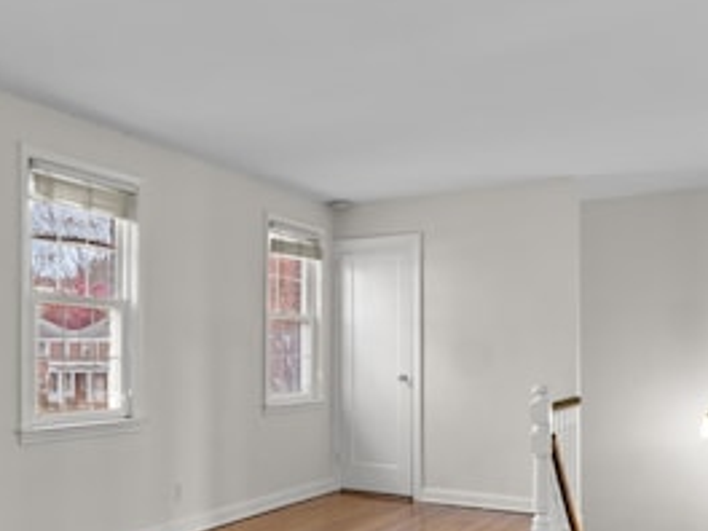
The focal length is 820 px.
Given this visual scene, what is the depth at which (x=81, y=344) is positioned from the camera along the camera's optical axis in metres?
4.41

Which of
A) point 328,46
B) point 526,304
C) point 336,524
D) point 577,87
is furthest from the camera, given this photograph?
point 526,304

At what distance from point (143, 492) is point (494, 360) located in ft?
9.98

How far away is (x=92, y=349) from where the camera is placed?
449 cm

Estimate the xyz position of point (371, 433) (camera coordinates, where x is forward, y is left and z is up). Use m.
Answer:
(6.94, -0.12, -1.40)

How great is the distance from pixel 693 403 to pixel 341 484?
9.01ft

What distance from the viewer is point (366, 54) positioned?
381 cm

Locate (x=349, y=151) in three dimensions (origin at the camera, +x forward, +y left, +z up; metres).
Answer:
(5.49, 0.07, 0.71)

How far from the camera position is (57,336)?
4.24 metres

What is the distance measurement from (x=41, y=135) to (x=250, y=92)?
3.60ft

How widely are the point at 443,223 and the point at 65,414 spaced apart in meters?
3.66

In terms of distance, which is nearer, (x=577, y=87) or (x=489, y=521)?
(x=577, y=87)

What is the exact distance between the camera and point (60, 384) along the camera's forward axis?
13.9 feet

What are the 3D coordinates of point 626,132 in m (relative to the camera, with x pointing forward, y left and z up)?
(5.37, -1.49, 0.73)

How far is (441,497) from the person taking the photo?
6629 millimetres

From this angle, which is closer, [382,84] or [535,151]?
[382,84]

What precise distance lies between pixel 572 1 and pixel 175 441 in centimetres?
321

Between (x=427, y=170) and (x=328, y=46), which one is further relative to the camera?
(x=427, y=170)

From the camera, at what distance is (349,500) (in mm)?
6547

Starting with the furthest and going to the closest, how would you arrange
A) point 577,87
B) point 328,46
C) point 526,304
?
point 526,304
point 577,87
point 328,46

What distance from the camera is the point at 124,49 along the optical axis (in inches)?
139

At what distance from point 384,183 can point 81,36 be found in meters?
3.46

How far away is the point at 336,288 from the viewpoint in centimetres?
720
